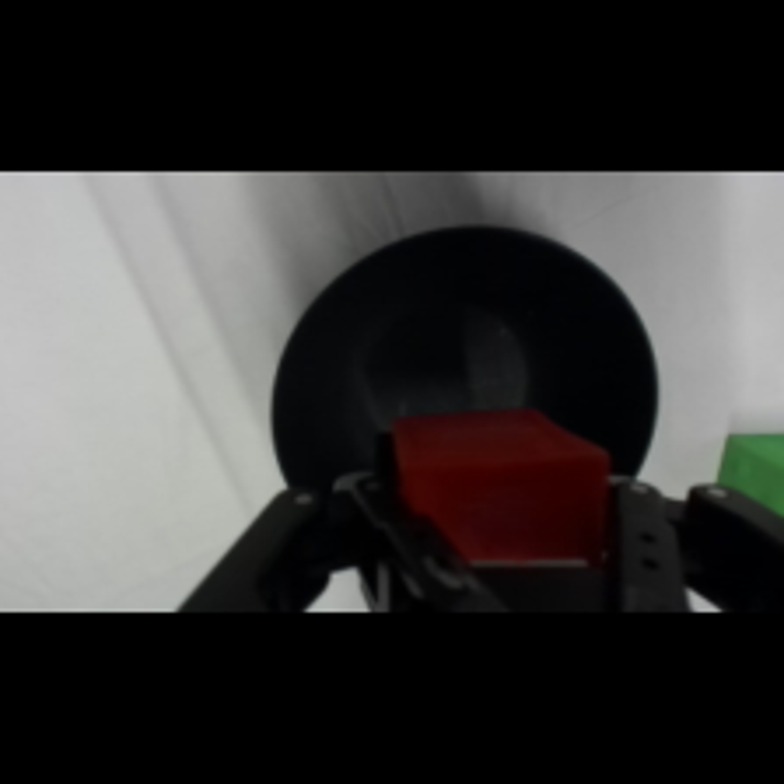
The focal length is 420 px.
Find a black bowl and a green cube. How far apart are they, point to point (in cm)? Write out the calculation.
Black bowl: pixel (460, 320), depth: about 23.5 cm
Green cube: pixel (754, 467), depth: about 24.5 cm
Offset across the image: about 19.1 cm
Depth offset = 24.5 - 23.5 = 1.0 cm
Total distance = sqrt(offset across the image^2 + depth offset^2) = sqrt(19.1^2 + 1.0^2) = 19.1 cm
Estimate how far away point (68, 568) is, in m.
0.30
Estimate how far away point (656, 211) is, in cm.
21.9
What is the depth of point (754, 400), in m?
0.25
